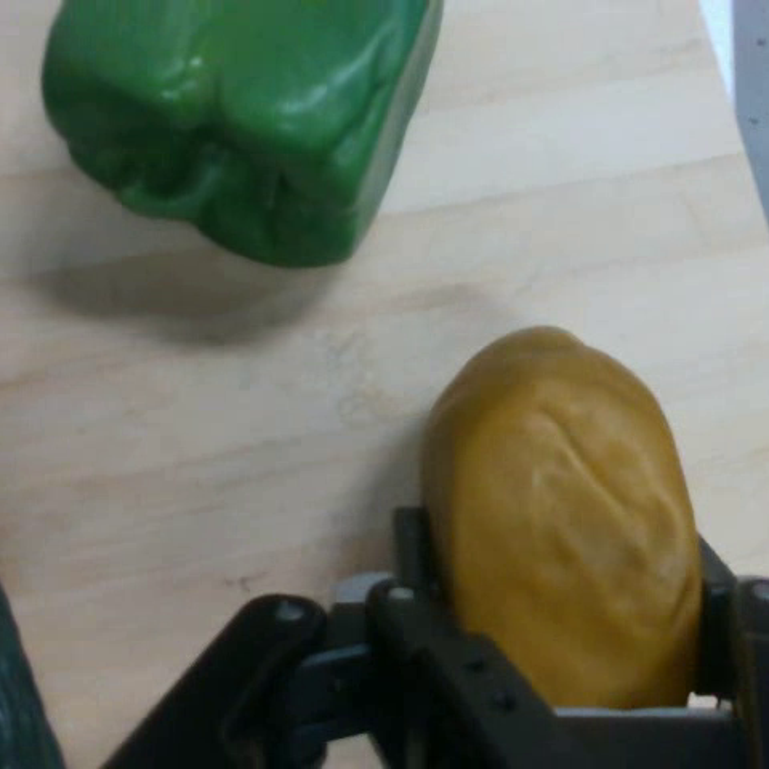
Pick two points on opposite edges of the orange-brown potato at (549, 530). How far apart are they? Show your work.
Real size ≈ 4.0 cm
Edge pixels: (439, 560), (688, 494)
Apparent size = √((688 - 439)² + (560 - 494)²) = 258 px
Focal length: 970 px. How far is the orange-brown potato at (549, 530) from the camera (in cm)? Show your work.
Depth = focal length · real size / apparent size = 970 · 4.0 / 258 = 15.0 cm
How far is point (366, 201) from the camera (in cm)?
19.2
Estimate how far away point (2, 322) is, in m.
0.211
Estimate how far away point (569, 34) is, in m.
0.240
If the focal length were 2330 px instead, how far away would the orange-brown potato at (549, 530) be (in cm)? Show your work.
Depth = focal length · real size / apparent size = 2330 · 4.0 / 258 = 36.1 cm
